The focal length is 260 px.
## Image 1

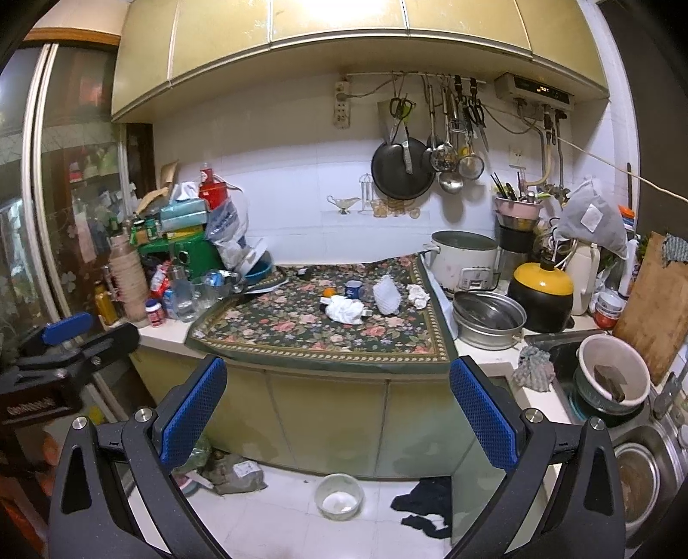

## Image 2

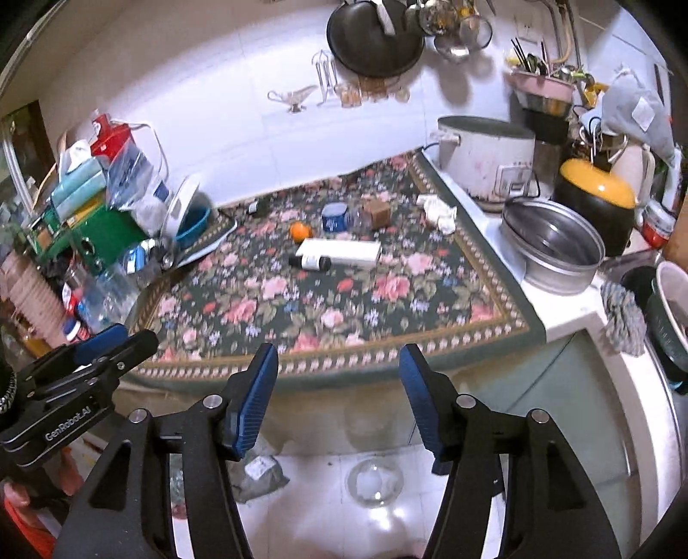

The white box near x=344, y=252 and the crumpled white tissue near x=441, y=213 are 8.3 inches apart.
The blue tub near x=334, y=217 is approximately 2.1 inches in width.
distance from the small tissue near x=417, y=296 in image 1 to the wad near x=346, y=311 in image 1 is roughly 9.4 inches
